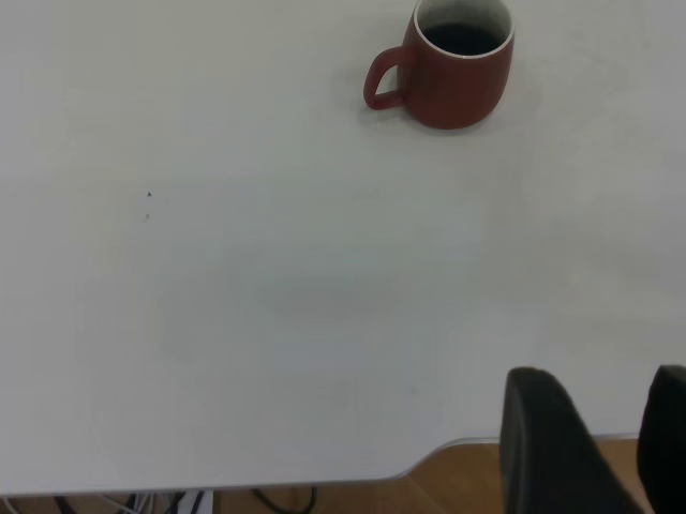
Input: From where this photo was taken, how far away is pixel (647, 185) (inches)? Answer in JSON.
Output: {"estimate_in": 21.6}
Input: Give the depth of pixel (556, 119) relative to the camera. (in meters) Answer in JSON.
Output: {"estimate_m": 0.579}
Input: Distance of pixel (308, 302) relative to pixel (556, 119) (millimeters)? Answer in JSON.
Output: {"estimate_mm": 275}
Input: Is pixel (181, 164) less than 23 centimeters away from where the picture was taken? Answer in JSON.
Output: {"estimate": false}
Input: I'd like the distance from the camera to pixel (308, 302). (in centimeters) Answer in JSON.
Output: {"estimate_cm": 50.6}
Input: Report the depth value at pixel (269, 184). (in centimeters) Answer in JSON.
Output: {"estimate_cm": 55.3}
